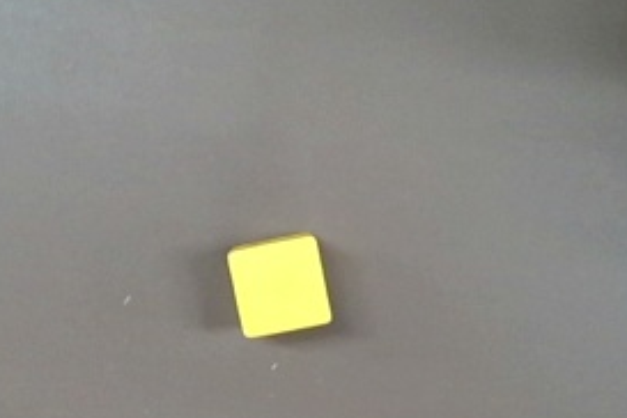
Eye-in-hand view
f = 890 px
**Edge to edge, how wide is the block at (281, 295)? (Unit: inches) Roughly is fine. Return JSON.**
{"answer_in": 2}

